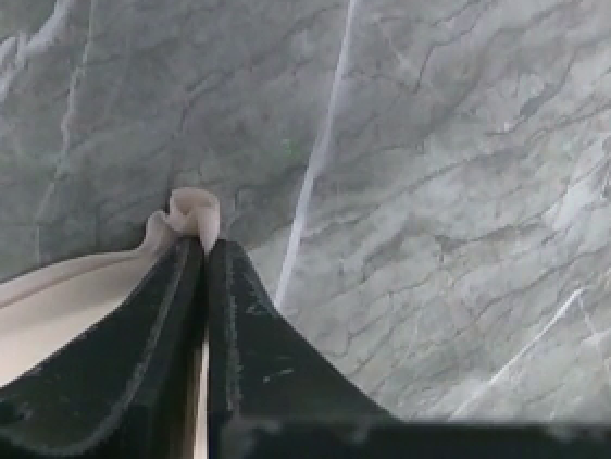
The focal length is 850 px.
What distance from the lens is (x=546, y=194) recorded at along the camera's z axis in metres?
0.187

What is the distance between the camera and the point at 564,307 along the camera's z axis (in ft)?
0.701

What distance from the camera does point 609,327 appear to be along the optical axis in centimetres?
22.8

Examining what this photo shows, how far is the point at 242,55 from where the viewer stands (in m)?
0.135

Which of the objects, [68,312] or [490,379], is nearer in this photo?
[68,312]

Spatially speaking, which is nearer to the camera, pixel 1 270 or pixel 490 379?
pixel 1 270

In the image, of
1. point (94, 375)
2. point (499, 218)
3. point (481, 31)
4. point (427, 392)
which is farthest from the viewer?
point (427, 392)

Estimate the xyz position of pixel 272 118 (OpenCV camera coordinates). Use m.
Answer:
(-0.006, -0.019, 0.144)

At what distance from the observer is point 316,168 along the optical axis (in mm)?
154

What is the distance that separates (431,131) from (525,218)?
1.52 inches

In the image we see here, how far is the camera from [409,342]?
195mm

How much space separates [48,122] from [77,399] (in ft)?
0.195

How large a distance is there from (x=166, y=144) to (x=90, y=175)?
1.3 cm

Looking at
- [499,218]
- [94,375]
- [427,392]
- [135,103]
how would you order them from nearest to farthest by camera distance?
[94,375]
[135,103]
[499,218]
[427,392]

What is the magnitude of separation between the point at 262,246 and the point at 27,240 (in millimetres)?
44

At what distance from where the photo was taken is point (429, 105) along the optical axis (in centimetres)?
15.8

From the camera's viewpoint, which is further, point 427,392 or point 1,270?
point 427,392

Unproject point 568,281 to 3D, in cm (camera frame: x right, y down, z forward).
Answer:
(6.2, 1.2, 20.9)

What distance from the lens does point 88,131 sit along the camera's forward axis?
13.0 centimetres

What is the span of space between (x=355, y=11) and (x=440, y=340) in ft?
0.288

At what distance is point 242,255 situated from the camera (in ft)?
0.441

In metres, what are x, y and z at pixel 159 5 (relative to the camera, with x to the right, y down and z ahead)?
(-0.022, -0.033, 0.124)

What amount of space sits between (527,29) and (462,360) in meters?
0.083
